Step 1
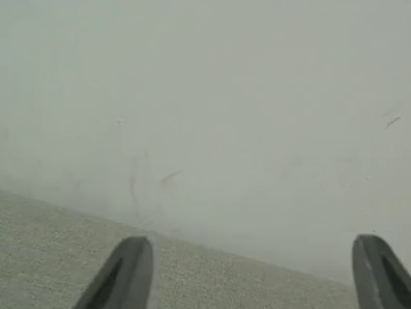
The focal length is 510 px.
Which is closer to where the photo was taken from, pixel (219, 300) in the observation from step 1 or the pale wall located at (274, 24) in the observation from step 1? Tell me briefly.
Looks like pixel (219, 300) in the observation from step 1.
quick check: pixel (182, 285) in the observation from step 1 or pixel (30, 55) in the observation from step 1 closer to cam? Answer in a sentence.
Pixel (182, 285) in the observation from step 1 sits closer.
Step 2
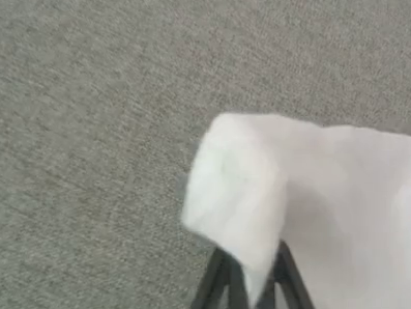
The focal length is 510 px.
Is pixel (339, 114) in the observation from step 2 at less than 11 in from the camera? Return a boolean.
true
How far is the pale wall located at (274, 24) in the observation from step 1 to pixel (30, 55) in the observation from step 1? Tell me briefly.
Approximately 9.2 in.
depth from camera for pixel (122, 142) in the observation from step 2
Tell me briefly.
Roughly 6.0 in from the viewpoint.
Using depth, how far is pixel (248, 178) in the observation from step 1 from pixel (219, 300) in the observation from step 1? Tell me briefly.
Looks like 7.8 in.
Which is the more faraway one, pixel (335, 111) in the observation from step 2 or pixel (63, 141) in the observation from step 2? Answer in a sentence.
Pixel (335, 111) in the observation from step 2, it's more distant.
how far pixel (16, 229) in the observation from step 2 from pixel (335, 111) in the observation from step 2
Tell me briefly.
Roughly 4.4 in.
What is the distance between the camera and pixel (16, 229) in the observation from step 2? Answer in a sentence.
It's about 5.2 in away.
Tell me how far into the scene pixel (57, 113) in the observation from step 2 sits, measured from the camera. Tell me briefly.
About 5.9 in from the camera.
